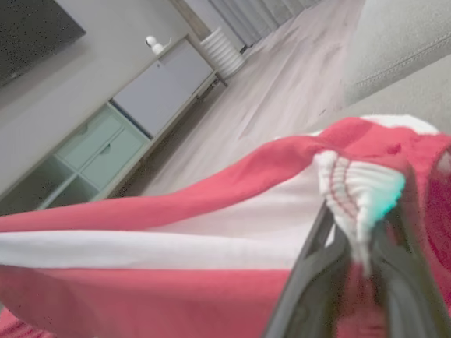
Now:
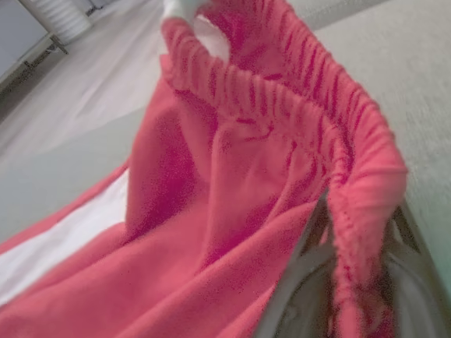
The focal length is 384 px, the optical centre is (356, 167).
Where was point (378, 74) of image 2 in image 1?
out of view
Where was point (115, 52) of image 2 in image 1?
[266, 82]
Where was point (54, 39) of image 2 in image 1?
[217, 75]
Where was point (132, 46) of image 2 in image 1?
[279, 76]
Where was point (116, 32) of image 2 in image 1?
[265, 65]
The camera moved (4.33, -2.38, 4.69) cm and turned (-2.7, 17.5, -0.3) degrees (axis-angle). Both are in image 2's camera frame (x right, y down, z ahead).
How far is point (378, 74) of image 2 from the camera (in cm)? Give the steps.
Same point in image 1: out of view, so can't triangulate
Depth by eye ≈ 20.9 cm
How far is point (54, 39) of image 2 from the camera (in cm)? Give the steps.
Same point in image 1: (217, 75)
Lens distortion: too large to triangulate
Depth by eye ≈ 250.7 cm
